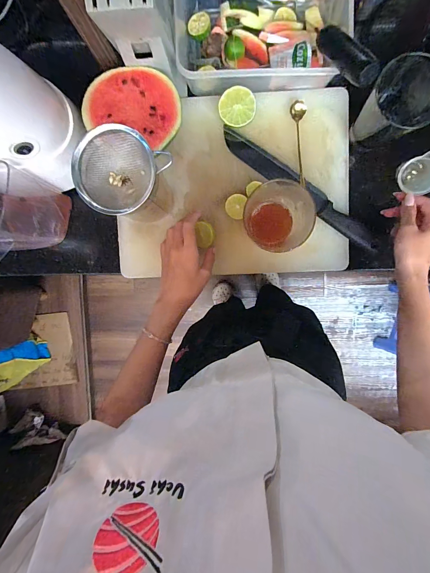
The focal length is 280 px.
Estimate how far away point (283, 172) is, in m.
0.470
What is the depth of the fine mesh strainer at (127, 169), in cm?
34.4
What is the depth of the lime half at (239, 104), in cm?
45.6
